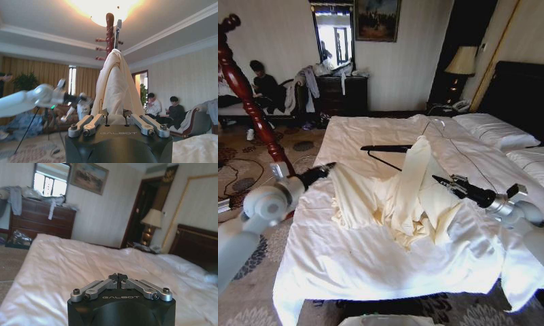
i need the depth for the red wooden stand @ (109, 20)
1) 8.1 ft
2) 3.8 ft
2) 3.8 ft
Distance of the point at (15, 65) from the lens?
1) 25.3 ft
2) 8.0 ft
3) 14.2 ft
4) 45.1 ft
3) 14.2 ft
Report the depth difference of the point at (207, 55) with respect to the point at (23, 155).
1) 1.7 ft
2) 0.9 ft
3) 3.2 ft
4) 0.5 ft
3) 3.2 ft
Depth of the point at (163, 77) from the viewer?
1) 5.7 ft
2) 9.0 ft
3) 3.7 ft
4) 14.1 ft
4) 14.1 ft
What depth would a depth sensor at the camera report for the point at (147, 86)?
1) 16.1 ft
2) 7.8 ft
1) 16.1 ft
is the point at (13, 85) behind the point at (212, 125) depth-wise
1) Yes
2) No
1) Yes
